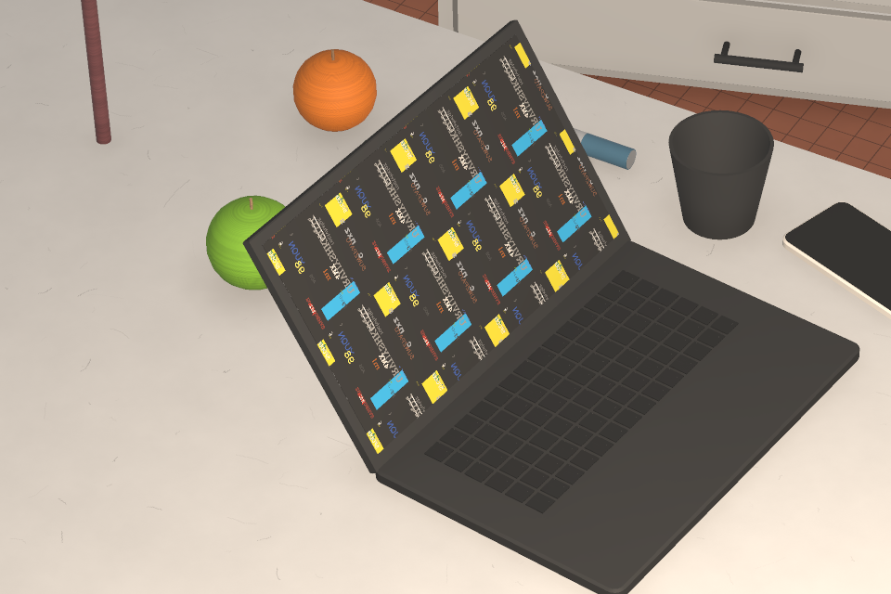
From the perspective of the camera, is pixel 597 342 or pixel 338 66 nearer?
pixel 597 342

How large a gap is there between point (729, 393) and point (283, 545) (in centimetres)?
37.0

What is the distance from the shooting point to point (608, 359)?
2873mm

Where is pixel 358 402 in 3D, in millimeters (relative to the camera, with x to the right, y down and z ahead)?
(-65, 79, 2779)

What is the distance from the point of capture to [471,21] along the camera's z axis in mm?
4402

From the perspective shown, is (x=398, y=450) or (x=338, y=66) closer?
(x=398, y=450)

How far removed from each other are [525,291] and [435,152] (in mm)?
138

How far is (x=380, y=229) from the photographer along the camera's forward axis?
2808 millimetres

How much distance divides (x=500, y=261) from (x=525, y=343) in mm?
68

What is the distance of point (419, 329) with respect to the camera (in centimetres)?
282.5

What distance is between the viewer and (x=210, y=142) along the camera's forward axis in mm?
3111

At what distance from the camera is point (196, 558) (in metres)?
2.736

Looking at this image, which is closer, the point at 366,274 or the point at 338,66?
the point at 366,274

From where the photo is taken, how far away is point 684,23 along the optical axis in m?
4.336

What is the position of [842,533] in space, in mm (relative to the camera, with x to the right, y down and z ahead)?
(295, 176, 2739)

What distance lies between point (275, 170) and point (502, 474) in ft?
1.408

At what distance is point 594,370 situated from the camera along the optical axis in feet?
9.396
